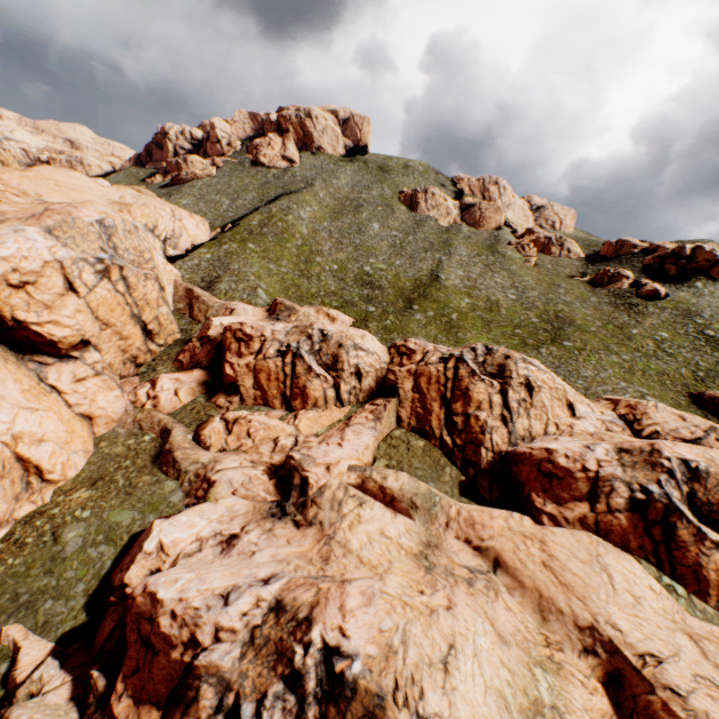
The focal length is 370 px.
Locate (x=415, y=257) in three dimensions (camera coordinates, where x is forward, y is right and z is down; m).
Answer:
(68.82, 10.59, -19.22)

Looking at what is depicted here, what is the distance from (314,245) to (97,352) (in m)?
42.9

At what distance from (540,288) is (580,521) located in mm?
48686

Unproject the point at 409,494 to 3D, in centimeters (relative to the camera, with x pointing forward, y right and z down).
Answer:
(2553, 352, 938)

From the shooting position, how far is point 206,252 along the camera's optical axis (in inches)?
2327

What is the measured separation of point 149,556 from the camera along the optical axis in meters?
20.8

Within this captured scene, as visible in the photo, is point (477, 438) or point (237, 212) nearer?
point (477, 438)

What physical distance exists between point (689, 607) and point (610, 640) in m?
7.52

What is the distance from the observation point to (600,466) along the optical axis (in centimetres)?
2579

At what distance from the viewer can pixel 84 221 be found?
114 ft

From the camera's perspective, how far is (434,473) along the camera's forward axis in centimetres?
2954

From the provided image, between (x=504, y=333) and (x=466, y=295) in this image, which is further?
(x=466, y=295)

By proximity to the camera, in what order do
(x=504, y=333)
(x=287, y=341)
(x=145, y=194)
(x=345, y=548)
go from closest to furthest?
(x=345, y=548) < (x=287, y=341) < (x=504, y=333) < (x=145, y=194)

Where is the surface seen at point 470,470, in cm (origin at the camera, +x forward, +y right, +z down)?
(2951, 895, 892)

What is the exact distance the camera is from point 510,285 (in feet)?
209

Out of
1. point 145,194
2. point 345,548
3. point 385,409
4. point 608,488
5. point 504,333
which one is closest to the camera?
point 345,548

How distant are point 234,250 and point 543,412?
50.5 meters

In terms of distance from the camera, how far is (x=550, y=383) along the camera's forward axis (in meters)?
33.8

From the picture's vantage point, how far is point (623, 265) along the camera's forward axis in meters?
67.3

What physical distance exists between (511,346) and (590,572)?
30769 millimetres

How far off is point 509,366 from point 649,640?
20.7 meters

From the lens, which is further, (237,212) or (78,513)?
(237,212)

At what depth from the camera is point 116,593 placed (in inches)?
774
